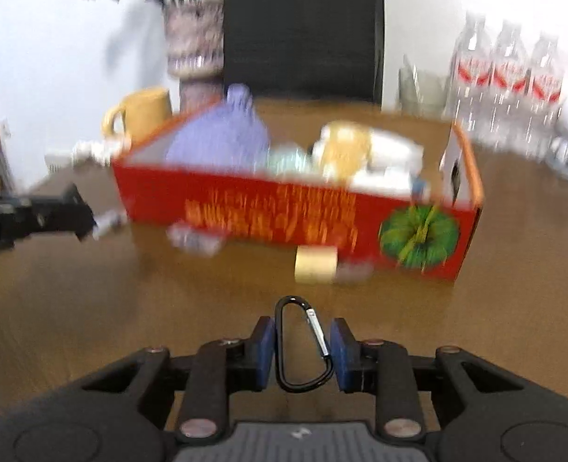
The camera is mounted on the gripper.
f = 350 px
Estimate the distance from the camera to the yellow block at (x=315, y=264). Report lengths in cm. Reply in plain English.
Roughly 26.0 cm from the viewpoint.
Estimate the distance from the camera to the spot at pixel (x=466, y=86). Report lengths in cm. Reply in plain English.
Roughly 45.5 cm from the viewpoint.
Estimate the distance from the camera to the red cardboard box at (x=283, y=215). Report lengths in cm. Reply in plain English.
Roughly 27.0 cm from the viewpoint.
Estimate the distance from the camera to the black carabiner at (x=301, y=346). Report lengths in cm. Reply in plain English.
Roughly 21.4 cm from the viewpoint.
Estimate the distance from the camera to the spot at pixel (x=150, y=220). Report lengths in cm. Reply in plain English.
Roughly 33.5 cm from the viewpoint.
Estimate the distance from the camera to the spot at pixel (x=20, y=177). Report lengths in cm. Reply in plain English.
Roughly 132.3 cm from the viewpoint.
